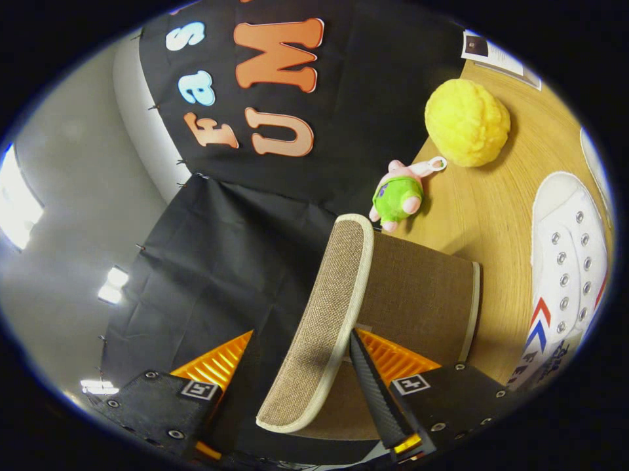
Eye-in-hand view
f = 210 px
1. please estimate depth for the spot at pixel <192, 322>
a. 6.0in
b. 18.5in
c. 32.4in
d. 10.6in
c.
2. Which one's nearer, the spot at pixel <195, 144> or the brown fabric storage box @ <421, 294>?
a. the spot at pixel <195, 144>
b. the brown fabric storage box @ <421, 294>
b.
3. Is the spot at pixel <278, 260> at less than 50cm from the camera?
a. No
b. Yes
a.
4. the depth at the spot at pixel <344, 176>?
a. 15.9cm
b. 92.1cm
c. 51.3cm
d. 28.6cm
b.
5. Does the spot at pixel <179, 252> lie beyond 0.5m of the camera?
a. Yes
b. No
a.
